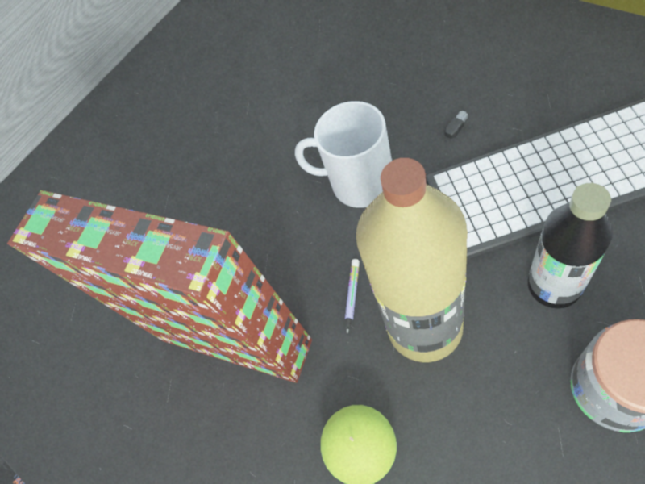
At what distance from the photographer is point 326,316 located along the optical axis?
25.86 inches

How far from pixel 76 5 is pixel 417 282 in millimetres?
780

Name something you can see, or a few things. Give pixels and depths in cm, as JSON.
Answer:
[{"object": "bottle", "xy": [571, 247], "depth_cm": 48.4}, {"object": "keyboard", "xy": [546, 176], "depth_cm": 66.4}, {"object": "mug", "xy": [349, 139], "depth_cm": 72.1}, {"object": "plug", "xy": [455, 125], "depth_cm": 73.0}]

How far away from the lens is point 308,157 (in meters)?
0.78

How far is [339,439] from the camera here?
0.52m

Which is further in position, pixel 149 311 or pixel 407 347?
pixel 407 347

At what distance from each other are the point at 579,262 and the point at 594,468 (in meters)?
0.21

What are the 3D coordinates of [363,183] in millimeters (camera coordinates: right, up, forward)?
(51, 74, 669)

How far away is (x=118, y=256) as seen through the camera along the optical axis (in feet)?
1.36

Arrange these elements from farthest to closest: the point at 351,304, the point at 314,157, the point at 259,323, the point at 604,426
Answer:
the point at 314,157 > the point at 351,304 > the point at 604,426 > the point at 259,323

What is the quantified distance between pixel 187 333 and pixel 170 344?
138 mm

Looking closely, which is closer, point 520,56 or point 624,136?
point 624,136

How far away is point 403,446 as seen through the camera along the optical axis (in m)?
0.57

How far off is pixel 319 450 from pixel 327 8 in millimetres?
716

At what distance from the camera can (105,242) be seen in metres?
0.43

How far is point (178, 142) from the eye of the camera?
84.8 cm

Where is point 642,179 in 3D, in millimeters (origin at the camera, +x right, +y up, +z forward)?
(381, 74, 632)

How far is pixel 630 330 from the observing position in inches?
18.86
